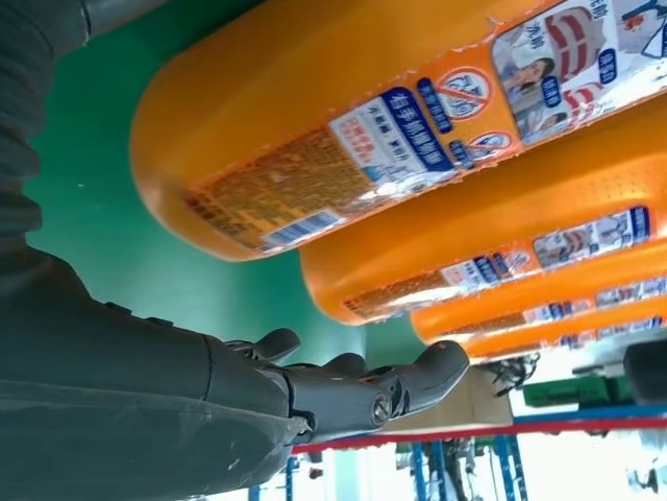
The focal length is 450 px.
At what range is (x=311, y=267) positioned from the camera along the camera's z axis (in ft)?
0.826

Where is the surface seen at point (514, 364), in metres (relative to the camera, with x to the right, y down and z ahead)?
(0.325, 0.205, 0.791)

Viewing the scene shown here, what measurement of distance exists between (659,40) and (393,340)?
0.538 m

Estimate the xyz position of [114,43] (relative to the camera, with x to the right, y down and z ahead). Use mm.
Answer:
(-87, -82, 181)

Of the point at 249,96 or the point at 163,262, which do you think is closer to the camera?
the point at 249,96

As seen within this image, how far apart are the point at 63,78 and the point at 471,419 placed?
2.453 ft

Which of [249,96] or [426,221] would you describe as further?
[426,221]

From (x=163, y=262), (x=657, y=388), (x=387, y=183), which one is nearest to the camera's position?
(x=387, y=183)

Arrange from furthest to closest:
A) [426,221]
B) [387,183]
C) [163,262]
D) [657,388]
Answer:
[657,388]
[163,262]
[426,221]
[387,183]

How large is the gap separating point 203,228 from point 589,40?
5.36 inches

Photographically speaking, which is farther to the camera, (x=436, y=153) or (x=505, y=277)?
(x=505, y=277)

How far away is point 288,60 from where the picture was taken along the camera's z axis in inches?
4.93

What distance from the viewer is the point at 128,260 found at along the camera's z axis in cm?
35.3

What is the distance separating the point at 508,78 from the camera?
11.6 centimetres

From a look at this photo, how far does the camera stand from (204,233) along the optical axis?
0.175 m

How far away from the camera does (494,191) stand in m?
0.206

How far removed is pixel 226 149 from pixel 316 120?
3.2cm

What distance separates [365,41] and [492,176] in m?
0.113

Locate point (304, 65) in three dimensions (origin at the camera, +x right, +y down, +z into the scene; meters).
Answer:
(-0.008, -0.051, 0.124)

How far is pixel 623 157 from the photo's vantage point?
0.184 metres

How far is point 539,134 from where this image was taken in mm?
135

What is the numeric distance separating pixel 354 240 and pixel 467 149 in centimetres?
10.6

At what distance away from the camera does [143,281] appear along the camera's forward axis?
389mm
